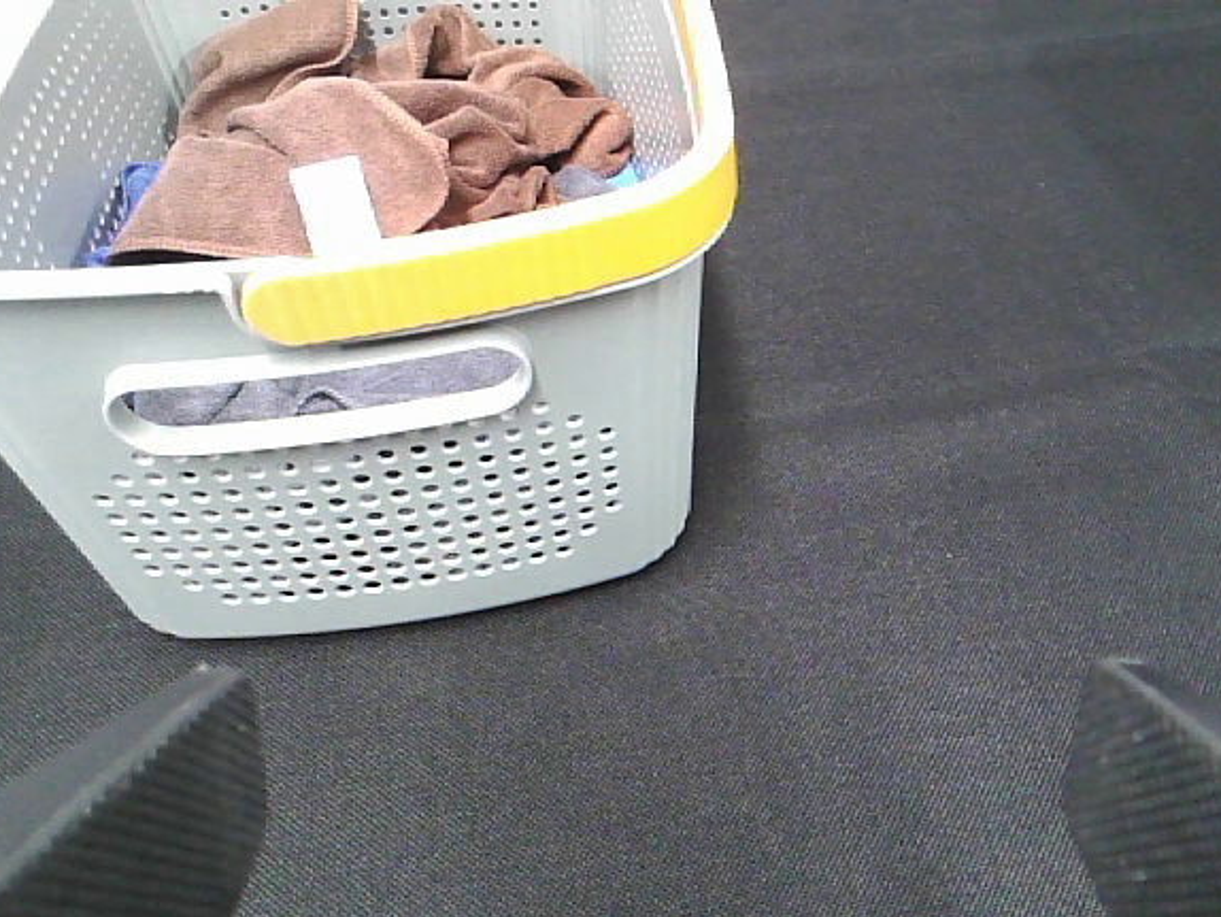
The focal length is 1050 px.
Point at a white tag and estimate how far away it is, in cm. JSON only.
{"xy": [330, 207], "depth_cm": 40.5}
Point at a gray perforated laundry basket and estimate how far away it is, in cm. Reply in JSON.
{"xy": [396, 513], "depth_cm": 36.4}
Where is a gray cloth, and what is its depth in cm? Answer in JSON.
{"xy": [349, 392], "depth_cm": 38.5}
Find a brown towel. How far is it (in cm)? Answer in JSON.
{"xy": [396, 128], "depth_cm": 43.1}
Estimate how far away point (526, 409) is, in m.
0.338
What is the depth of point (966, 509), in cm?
45.6
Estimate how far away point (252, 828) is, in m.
0.117
